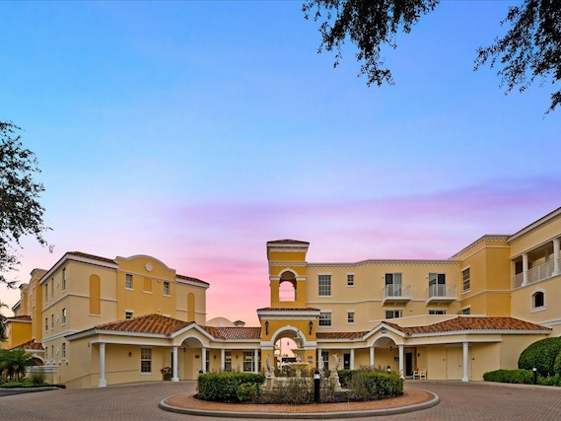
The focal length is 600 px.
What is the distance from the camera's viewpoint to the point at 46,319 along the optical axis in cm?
4314

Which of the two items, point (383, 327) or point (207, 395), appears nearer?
point (207, 395)

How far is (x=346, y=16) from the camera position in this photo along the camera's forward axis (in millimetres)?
8654

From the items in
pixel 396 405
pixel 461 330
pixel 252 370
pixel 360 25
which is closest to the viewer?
pixel 360 25

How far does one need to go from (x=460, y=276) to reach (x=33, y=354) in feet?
104

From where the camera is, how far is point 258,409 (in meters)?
17.0

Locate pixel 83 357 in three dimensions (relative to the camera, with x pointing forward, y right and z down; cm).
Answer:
(3415, -1120, 835)

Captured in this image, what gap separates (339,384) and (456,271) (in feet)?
81.3

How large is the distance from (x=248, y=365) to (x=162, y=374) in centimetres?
771

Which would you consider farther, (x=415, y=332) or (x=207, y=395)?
(x=415, y=332)

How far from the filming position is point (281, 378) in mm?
20410

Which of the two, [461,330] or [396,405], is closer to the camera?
[396,405]

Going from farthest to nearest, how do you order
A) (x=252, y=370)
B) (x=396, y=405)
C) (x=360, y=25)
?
(x=252, y=370) > (x=396, y=405) > (x=360, y=25)

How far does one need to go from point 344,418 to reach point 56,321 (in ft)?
95.7

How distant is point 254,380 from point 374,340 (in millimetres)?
19741

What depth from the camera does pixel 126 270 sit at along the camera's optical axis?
40.8 metres

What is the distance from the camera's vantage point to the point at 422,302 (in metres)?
44.4

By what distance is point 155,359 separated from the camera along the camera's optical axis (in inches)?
1458

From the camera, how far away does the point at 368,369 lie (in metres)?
22.0

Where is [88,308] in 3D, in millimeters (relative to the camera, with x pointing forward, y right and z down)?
(37633, -12039, 6116)

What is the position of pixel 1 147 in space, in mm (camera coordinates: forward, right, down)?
(15275, -7072, -1600)

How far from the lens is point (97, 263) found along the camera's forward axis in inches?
1517

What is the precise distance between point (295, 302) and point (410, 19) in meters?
36.3
